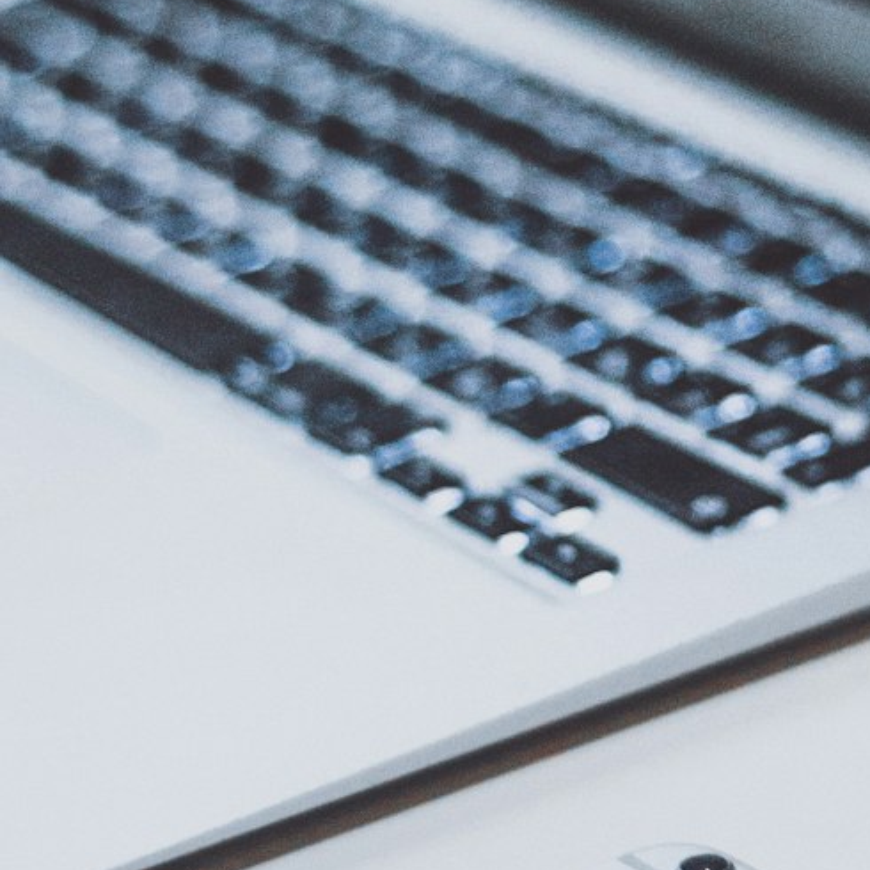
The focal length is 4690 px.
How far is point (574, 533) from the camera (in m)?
0.501
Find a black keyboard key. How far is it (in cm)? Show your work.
Location: (672, 480)
Opposite edges: (574, 446), (778, 505)
Apparent size = sqrt((778 - 574)^2 + (505 - 446)^2) = 212 px
True size: about 2.3 cm
Depth = focal length * true size / apparent size = 4690 * 2.3 / 212 = 50.9 cm
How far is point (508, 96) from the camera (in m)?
0.618
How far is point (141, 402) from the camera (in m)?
0.544
